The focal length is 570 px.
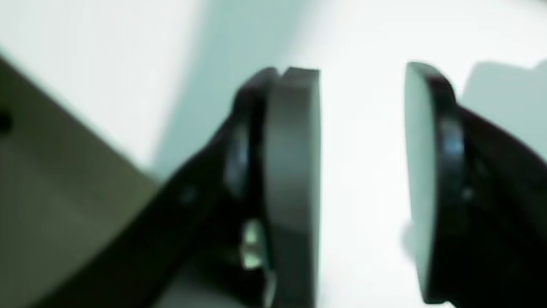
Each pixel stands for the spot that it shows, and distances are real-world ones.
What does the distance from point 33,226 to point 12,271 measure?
0.12 meters

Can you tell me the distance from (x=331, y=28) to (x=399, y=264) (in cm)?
9.1

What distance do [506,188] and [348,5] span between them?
14.8cm

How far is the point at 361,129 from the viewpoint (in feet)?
0.68

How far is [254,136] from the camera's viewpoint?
0.306 ft

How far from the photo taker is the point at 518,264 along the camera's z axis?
0.234ft

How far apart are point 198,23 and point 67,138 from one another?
3.385 ft

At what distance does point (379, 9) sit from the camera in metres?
0.20

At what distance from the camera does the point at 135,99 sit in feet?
0.88

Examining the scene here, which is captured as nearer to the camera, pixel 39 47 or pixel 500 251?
pixel 500 251

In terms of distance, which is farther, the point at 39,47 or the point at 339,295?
the point at 39,47

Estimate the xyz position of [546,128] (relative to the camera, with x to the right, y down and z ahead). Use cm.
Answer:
(8.8, -0.8, 17.3)

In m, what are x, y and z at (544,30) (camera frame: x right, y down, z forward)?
(0.088, -0.040, 0.173)

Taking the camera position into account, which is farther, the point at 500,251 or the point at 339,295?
the point at 339,295

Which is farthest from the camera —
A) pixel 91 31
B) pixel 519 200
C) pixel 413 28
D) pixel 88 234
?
pixel 88 234

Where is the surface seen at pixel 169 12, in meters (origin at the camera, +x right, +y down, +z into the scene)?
(-0.044, -0.063, 0.259)

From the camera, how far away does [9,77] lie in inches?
51.35

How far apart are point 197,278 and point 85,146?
1.17 m

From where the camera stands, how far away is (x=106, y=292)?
0.226 feet

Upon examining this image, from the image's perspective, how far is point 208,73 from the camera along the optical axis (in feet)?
0.81

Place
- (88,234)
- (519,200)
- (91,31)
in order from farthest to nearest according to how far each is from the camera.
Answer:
(88,234)
(91,31)
(519,200)

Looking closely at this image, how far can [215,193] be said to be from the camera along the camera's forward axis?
0.09 metres
